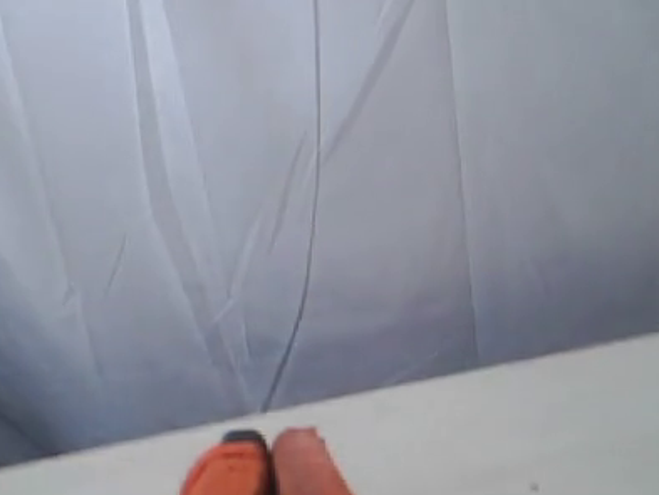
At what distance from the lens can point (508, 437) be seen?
64.0cm

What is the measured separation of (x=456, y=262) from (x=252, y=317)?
0.221 metres

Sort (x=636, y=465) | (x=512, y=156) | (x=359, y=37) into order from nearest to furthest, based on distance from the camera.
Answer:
(x=636, y=465) → (x=359, y=37) → (x=512, y=156)

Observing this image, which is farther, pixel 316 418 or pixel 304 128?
pixel 304 128

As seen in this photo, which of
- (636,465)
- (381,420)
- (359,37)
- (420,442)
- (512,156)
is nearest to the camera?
(636,465)

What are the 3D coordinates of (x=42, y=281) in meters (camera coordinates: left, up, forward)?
(0.280, -0.033, 0.789)

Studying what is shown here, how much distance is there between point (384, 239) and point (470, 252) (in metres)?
0.094

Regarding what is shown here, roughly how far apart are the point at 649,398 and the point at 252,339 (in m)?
0.373

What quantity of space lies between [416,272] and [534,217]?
0.134 metres

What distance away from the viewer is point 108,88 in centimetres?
75.3

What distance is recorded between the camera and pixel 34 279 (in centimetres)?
78.9

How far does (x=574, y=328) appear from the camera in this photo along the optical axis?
0.925 m

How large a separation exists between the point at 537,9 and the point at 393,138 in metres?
0.180

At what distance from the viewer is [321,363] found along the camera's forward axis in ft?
2.859

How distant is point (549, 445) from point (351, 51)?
397 millimetres

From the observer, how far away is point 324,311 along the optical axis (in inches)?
33.70

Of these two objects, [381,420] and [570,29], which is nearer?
[381,420]

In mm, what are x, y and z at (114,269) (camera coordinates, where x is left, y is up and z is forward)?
(212, -21, 801)

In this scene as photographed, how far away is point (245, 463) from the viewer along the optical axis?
101 mm

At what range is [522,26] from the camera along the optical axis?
0.818 m

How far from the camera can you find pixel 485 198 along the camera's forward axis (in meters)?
0.862

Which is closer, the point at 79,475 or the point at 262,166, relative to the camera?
the point at 79,475

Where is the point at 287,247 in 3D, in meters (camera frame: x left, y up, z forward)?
(0.042, 0.000, 0.830)
